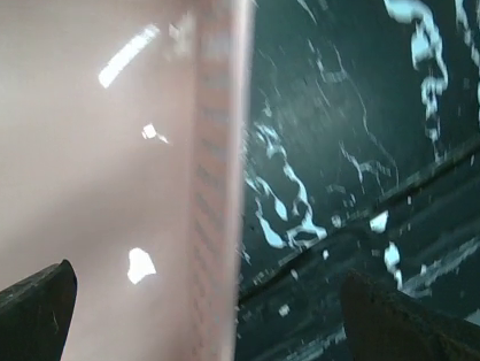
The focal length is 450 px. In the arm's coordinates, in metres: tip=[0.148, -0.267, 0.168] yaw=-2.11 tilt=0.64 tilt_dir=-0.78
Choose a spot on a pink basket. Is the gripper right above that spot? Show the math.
Pink basket: at (49, 87)
Where the gripper would land: (173, 202)
Gap right in the picture ≈ -0.065 m
Gap up in the picture ≈ 0.064 m
Picture right, in the arm's axes = (cos(yaw), sin(yaw)) = (cos(-2.11), sin(-2.11)) = (-0.513, -0.858)
Picture up, in the arm's axes = (-sin(yaw), cos(yaw)) = (0.858, -0.513)
Move = gap right × picture right + gap up × picture up = -0.065 × (-0.513, -0.858) + 0.064 × (0.858, -0.513) = (0.088, 0.023) m
New position = tip + move = (0.148, -0.267) + (0.088, 0.023) = (0.236, -0.244) m
Length of the move = √(0.088² + 0.023²) = 0.091 m
Lined up (within 0.02 m)? 0.091 ≥ 0.02, so no
